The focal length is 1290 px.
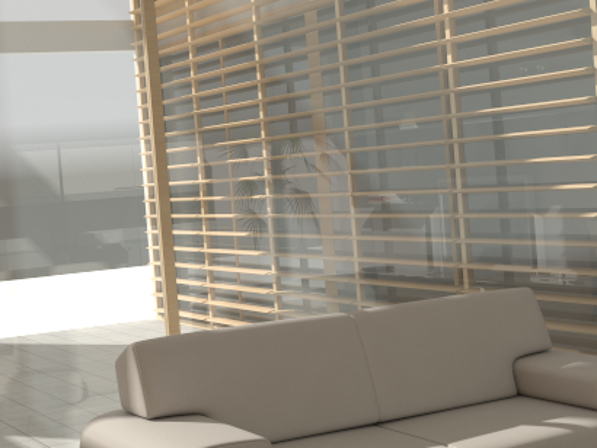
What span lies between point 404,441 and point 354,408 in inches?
12.7

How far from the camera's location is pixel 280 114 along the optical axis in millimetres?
5745

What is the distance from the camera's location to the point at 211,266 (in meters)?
5.60

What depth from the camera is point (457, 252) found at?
6.17 meters

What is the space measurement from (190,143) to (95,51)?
553mm

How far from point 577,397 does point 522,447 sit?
20.8 inches

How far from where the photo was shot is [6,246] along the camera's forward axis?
5.23m

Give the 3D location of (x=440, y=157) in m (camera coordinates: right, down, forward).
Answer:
(0.68, -0.32, 6.12)

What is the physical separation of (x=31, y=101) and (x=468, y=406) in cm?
214

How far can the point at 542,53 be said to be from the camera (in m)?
6.39

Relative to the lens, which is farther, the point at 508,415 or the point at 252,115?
the point at 252,115

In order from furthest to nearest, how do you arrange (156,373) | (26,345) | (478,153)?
1. (478,153)
2. (26,345)
3. (156,373)

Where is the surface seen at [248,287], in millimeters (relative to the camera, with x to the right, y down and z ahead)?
(-217, 276, 5680)

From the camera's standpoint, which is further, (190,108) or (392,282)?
(392,282)

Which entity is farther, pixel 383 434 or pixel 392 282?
pixel 392 282

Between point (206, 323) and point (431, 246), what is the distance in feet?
3.91

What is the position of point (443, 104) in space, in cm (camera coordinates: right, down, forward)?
(69, -57, 613)

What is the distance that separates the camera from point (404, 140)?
19.8 ft

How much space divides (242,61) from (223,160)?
0.44m

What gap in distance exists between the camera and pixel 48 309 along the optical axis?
531cm

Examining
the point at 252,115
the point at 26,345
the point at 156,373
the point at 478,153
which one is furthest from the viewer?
the point at 478,153

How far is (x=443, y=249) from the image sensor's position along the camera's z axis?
6.13 meters

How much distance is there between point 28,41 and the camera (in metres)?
5.27
